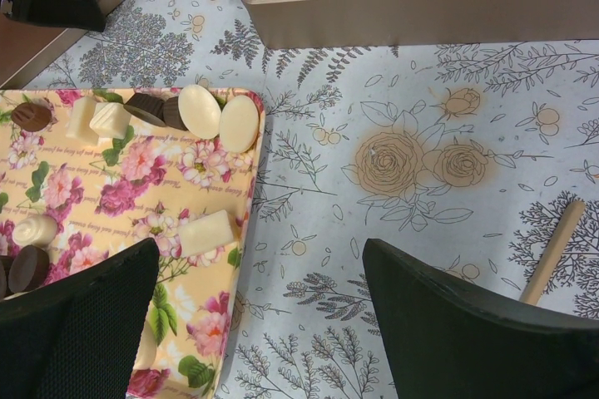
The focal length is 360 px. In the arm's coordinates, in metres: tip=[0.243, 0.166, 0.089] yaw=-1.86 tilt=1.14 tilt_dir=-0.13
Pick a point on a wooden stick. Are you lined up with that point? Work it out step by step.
Wooden stick: pixel (552, 249)
Where the gripper would land if lowered vertically: (306, 262)
Offset right in the image ≈ 0.129 m
Offset up in the image ≈ 0.002 m
Image right, in the arm's axes = (cos(yaw), sin(yaw)) = (cos(-1.86), sin(-1.86)) = (-0.285, -0.958)
Image up, in the arm's axes = (-sin(yaw), cos(yaw)) = (0.958, -0.285)
Move = offset right × image right + offset up × image up = 0.129 × (-0.285, -0.958) + 0.002 × (0.958, -0.285) = (-0.035, -0.124) m
Goal = tip + move = (0.243, 0.166) + (-0.035, -0.124) = (0.208, 0.042) m
Length of the move = √((-0.035)² + (-0.124)²) = 0.129 m
Lined up (within 0.02 m)? 0.129 ≥ 0.02, so no
